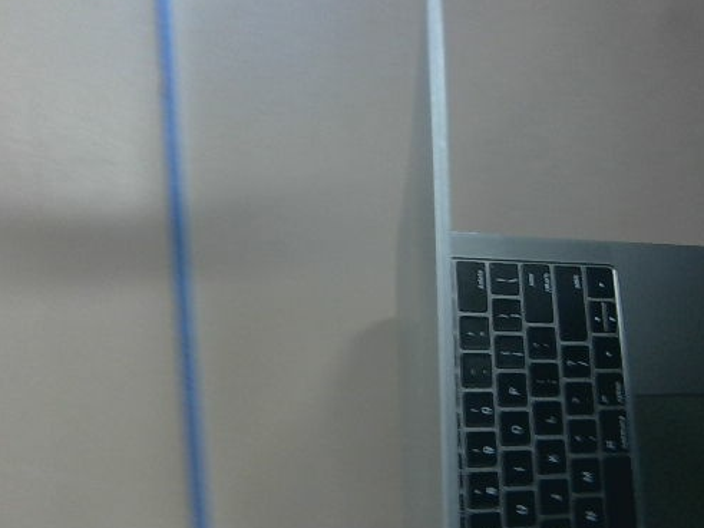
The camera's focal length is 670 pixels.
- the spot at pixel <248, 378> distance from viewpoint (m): 0.39
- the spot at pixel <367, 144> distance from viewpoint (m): 0.42
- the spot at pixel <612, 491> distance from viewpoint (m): 0.34
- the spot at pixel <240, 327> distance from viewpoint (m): 0.40
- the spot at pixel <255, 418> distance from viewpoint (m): 0.39
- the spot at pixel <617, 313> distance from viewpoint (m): 0.36
